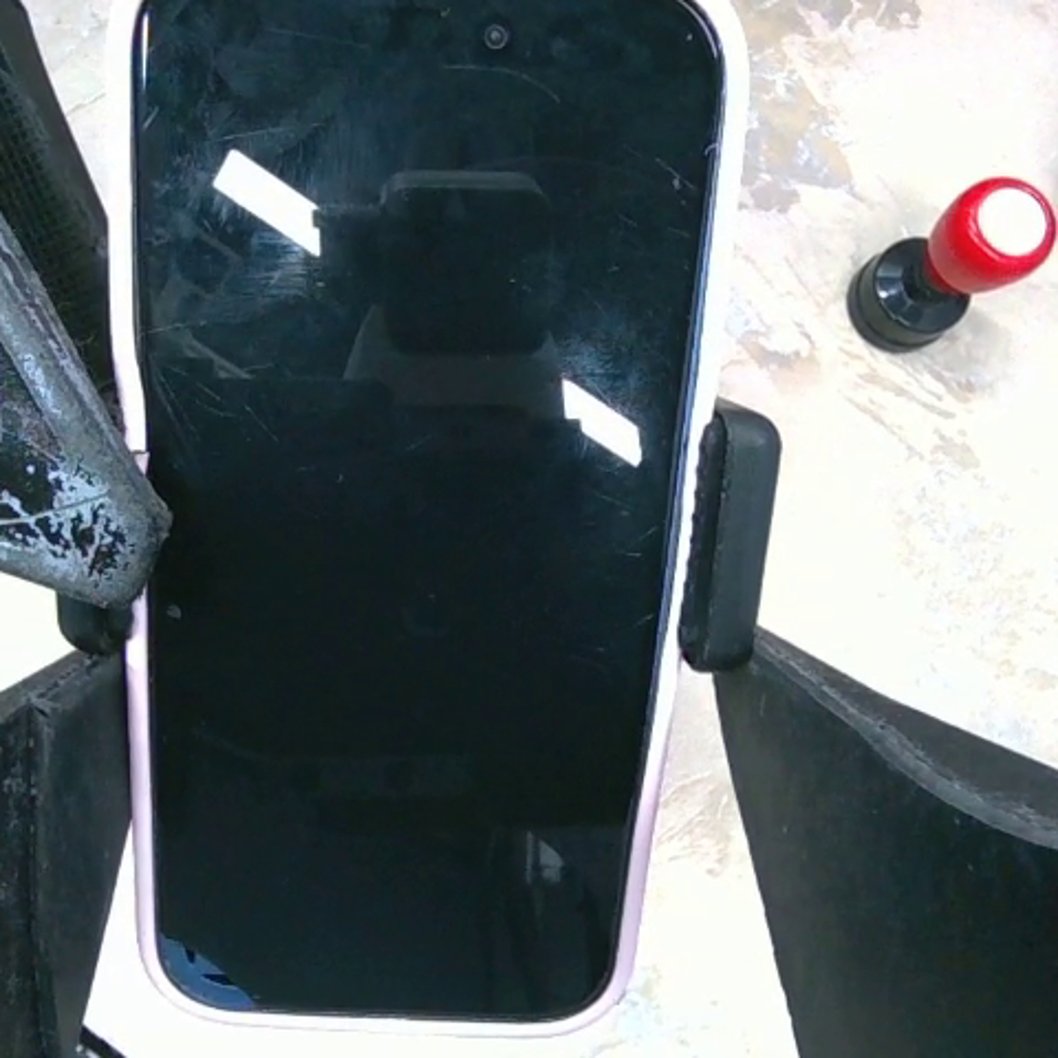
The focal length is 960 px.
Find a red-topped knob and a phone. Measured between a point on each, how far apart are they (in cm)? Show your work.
Red-topped knob: pixel (968, 247), depth ≈ 31.7 cm
Phone: pixel (428, 508), depth ≈ 12.3 cm
Offset across the image ≈ 20.0 cm
Depth offset = 31.7 - 12.3 = 19.4 cm
Total distance = sqrt(offset across the image^2 + depth offset^2) = sqrt(20.0^2 + 19.4^2) = 27.9 cm
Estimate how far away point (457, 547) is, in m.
0.12
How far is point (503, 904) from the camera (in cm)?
13.5
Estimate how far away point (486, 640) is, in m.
0.13
